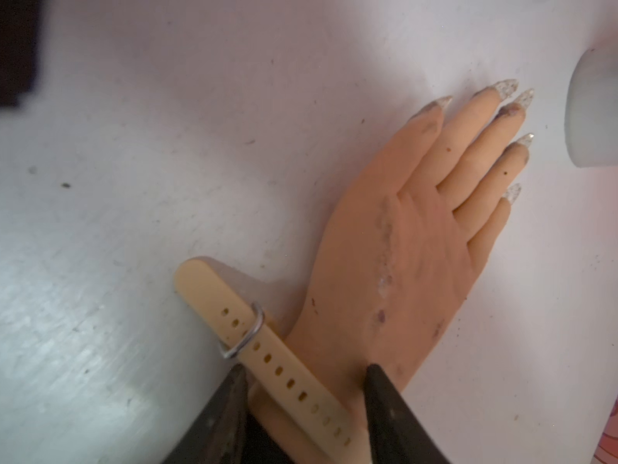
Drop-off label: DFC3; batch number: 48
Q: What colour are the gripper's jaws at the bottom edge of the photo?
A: The gripper's jaws are black.
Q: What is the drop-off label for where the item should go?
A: DFC3
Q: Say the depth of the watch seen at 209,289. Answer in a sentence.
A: I'd estimate 9.4 centimetres.
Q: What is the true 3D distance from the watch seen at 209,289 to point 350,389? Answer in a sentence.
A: That's roughly 6.0 centimetres.
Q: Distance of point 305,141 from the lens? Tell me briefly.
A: Approximately 11.3 centimetres.
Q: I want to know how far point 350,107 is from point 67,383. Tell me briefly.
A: Close to 14.6 centimetres.
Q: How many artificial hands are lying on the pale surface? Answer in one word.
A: One
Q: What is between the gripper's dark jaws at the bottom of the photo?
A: A cream strap with holes
